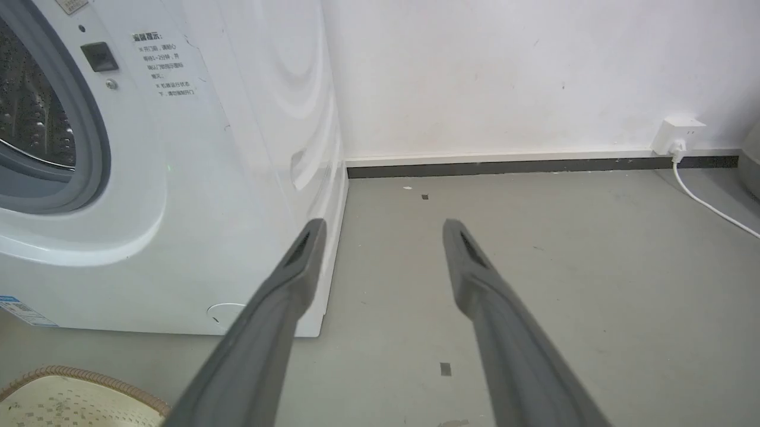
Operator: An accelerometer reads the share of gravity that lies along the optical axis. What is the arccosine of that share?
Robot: About 47°
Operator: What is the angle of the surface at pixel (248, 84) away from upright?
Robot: About 0°
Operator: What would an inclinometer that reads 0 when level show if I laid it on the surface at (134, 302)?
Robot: About 89°
